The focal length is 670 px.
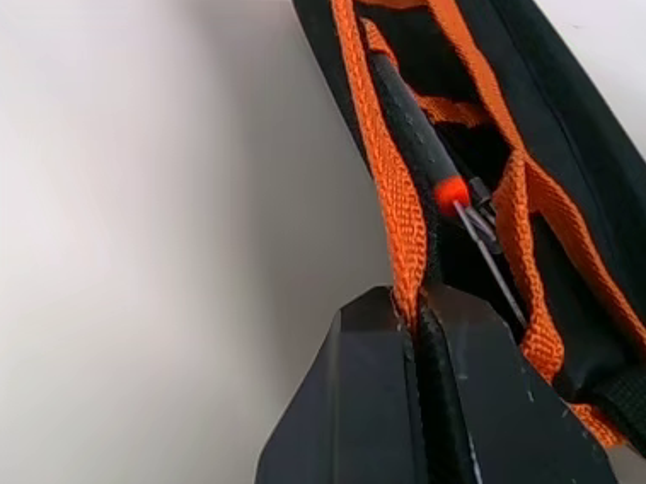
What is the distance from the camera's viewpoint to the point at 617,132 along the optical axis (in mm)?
193

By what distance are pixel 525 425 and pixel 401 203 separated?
1.97 inches

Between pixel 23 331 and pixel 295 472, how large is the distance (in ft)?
0.325

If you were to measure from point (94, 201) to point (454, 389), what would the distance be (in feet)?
0.407

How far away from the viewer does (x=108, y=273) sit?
155 millimetres

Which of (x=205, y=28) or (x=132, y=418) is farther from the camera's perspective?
(x=205, y=28)

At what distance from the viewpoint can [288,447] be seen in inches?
2.63

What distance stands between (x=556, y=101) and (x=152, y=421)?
14.2cm

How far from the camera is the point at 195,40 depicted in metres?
0.214

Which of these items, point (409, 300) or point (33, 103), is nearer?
point (409, 300)

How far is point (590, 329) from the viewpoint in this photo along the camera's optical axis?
0.150 metres

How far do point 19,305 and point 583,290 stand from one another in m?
0.126

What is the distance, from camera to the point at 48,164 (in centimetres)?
17.2

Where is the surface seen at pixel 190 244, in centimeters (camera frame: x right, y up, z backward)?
(-3.2, 0.0, -16.5)

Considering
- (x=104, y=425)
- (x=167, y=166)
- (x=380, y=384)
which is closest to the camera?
(x=380, y=384)

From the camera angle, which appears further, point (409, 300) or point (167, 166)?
point (167, 166)

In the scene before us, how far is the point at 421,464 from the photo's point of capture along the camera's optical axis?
6.1cm

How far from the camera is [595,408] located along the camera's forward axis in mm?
136

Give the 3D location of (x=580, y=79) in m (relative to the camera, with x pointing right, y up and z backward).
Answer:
(0.077, 0.049, -0.197)

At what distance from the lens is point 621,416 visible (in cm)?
13.4

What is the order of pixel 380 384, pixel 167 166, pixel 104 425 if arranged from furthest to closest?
pixel 167 166, pixel 104 425, pixel 380 384

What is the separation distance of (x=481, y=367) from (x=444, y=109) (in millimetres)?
135

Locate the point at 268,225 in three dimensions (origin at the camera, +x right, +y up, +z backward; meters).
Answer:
(-0.014, 0.004, -0.173)
